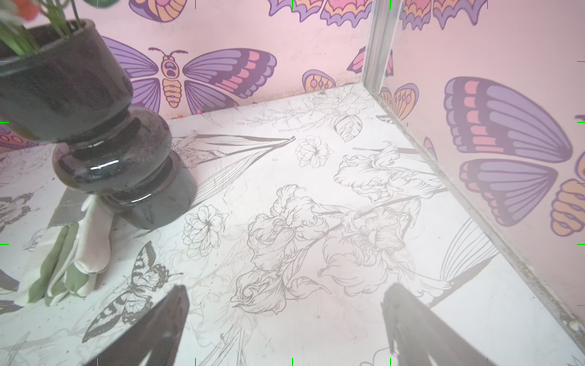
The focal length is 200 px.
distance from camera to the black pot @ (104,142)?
Around 18.5 cm
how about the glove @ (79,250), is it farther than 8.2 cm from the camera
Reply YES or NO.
YES
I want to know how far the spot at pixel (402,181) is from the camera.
Around 26.8 cm
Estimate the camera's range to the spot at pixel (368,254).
Around 21.2 cm
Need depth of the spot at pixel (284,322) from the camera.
Around 18.1 cm
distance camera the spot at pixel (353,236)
Around 22.6 cm
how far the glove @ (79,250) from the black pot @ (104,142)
Around 9.3 cm
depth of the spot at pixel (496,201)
Around 25.0 cm
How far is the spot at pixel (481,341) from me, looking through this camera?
Around 16.5 cm
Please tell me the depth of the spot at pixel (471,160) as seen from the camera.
Around 27.4 cm
